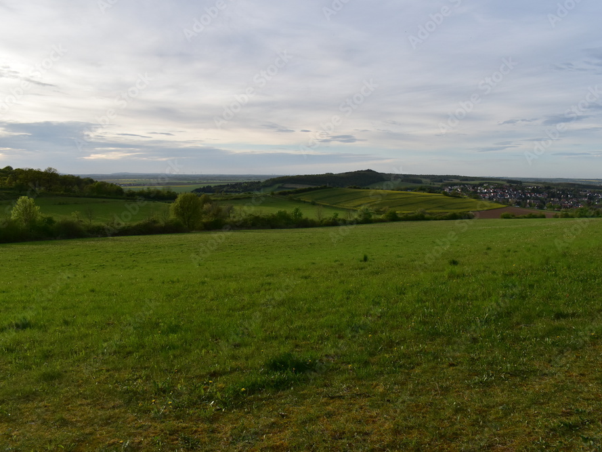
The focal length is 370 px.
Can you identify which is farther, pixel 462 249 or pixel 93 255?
pixel 93 255

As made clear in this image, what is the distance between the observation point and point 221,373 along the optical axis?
699cm

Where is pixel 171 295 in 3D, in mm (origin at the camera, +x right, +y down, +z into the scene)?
(-4524, 2420, 12896)

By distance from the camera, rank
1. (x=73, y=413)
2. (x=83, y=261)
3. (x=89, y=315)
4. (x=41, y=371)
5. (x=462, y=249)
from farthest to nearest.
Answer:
(x=83, y=261)
(x=462, y=249)
(x=89, y=315)
(x=41, y=371)
(x=73, y=413)

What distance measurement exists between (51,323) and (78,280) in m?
8.75

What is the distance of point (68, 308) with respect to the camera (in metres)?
11.5

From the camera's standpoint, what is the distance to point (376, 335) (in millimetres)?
8505

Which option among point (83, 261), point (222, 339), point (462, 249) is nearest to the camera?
point (222, 339)

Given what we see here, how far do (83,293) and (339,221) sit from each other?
6650cm

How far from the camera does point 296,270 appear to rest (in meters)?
17.7

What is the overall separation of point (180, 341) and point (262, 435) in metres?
3.95

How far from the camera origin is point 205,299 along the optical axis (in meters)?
12.1

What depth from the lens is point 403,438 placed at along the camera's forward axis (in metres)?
4.96

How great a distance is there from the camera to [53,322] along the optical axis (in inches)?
393

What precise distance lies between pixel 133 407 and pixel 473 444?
16.3 ft

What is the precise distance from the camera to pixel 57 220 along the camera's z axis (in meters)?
61.2

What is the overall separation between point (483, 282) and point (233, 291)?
8365mm

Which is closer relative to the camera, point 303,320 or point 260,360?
point 260,360

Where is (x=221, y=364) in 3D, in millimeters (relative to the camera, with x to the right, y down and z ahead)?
(-1578, 2725, 7297)

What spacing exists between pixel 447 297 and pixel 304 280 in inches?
228

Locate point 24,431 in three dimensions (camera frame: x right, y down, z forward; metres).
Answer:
(-3.93, 2.92, 5.19)

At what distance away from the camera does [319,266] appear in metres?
18.8

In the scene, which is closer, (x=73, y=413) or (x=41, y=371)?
(x=73, y=413)
